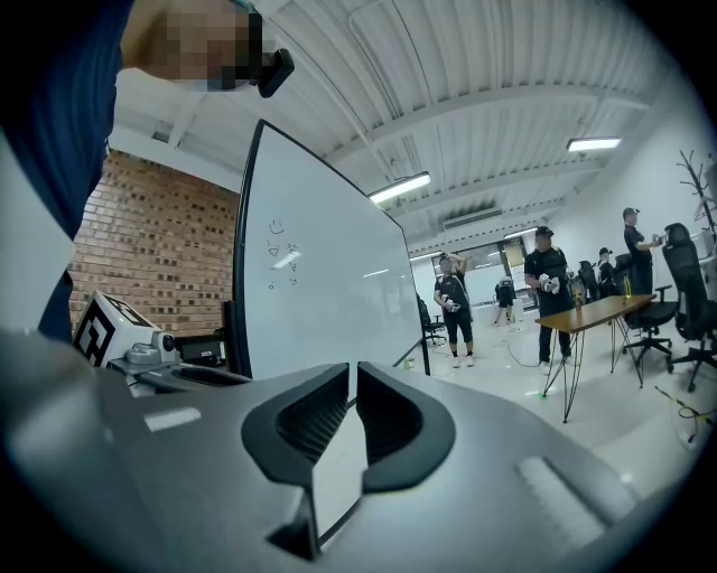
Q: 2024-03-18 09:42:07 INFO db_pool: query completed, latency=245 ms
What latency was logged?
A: The logged latency was 245 ms.
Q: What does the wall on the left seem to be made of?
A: The wall on the left seems to be made of brick.
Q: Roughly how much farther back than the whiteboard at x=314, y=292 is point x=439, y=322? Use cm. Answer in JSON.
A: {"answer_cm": 307}
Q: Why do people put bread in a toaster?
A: People put bread in a toaster to make it warm, brown and crisp.
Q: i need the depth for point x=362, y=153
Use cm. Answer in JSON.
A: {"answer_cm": 142}
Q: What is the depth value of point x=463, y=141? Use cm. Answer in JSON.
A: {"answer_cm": 141}
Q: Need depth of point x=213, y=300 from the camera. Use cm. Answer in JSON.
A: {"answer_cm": 103}
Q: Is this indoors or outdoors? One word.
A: Indoors
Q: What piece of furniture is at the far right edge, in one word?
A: Chair
